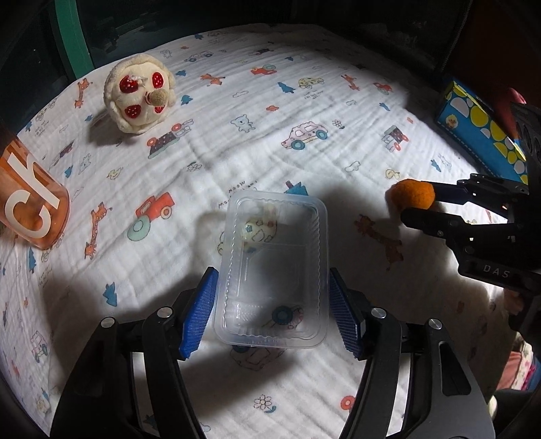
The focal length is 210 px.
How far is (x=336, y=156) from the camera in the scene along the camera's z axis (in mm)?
180

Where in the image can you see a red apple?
(507, 105)

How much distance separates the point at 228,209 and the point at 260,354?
100 mm

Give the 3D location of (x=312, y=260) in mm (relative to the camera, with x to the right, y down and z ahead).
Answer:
(27, 28, 135)

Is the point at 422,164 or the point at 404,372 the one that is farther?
the point at 422,164

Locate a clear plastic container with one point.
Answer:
[274, 263]

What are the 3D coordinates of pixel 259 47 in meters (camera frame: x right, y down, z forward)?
(-0.024, -0.333, 0.303)

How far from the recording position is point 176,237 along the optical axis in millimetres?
137

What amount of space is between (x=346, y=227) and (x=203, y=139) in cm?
14.9

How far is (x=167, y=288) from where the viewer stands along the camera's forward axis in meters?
0.121

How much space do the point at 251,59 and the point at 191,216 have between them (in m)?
0.294

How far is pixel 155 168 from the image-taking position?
0.533 ft

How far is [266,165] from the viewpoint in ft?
0.556

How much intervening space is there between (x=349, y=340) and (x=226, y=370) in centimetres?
8.1

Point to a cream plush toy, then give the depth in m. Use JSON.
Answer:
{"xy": [139, 96], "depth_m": 0.137}

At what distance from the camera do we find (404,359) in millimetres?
105

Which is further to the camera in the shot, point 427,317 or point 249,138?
point 249,138

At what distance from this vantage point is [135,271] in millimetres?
123

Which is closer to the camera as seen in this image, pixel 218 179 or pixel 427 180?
pixel 218 179

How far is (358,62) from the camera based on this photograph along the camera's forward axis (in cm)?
31.0
